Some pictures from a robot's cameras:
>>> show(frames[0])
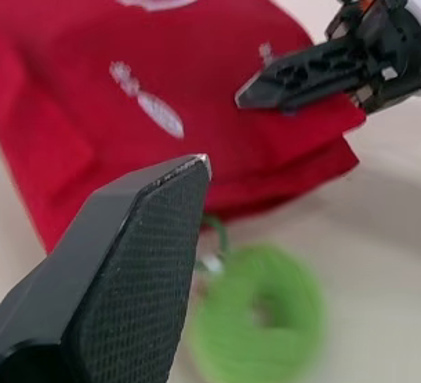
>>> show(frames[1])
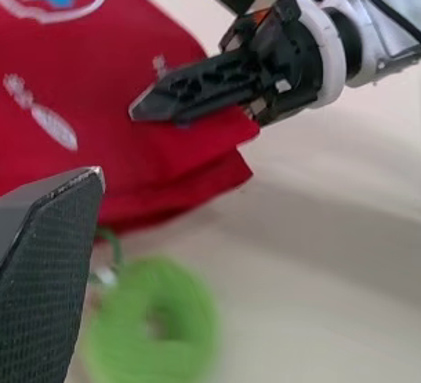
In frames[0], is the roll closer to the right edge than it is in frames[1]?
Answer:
yes
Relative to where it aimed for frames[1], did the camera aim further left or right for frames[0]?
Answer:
left
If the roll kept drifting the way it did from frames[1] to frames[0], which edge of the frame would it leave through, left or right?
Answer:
right
